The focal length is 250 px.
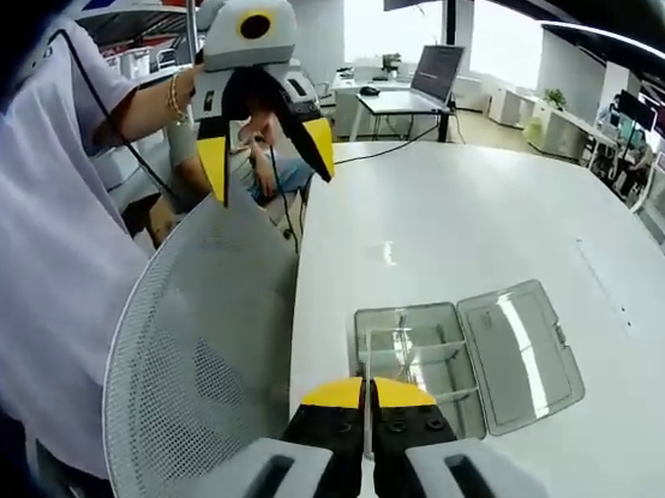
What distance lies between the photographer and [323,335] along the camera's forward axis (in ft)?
1.000

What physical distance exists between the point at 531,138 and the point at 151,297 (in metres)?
4.529

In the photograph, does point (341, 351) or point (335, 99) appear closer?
point (341, 351)

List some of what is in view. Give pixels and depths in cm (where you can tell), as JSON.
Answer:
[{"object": "white table", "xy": [496, 203], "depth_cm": 47.9}, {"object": "thin transparent divider", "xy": [366, 360]}, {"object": "clear plastic fixture box", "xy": [418, 358]}]

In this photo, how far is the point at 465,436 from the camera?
15.7 centimetres

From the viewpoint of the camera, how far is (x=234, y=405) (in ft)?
0.737

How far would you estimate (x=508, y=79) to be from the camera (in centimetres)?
313.2

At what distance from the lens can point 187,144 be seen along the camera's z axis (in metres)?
0.767

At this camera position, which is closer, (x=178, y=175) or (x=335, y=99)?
(x=178, y=175)

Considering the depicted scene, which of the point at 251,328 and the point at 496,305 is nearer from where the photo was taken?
the point at 496,305

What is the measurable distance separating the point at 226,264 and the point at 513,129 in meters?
5.128

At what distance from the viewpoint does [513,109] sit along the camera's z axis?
313.0 centimetres

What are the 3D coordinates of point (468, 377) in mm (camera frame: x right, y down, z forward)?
(132, 126, 200)

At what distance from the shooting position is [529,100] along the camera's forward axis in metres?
2.728

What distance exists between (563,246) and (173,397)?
2.222 feet

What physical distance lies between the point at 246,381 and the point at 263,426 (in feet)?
0.192

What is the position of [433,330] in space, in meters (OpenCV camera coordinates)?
(0.121, 0.098, 0.275)

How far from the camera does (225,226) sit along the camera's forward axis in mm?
305
